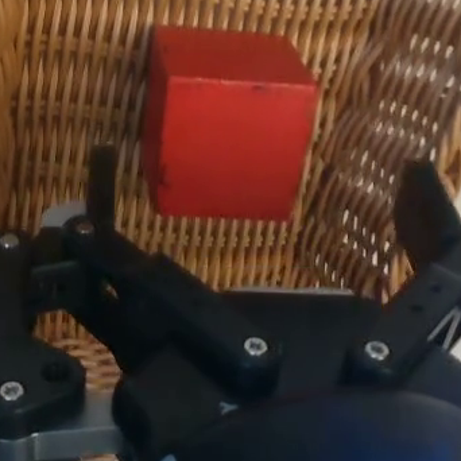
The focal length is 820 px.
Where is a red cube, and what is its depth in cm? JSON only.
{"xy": [231, 101], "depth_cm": 25.6}
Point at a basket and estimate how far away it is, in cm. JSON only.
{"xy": [30, 35], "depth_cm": 29.6}
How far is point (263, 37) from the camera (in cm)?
29.3
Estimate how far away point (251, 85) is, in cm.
25.4
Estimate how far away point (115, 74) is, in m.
0.30
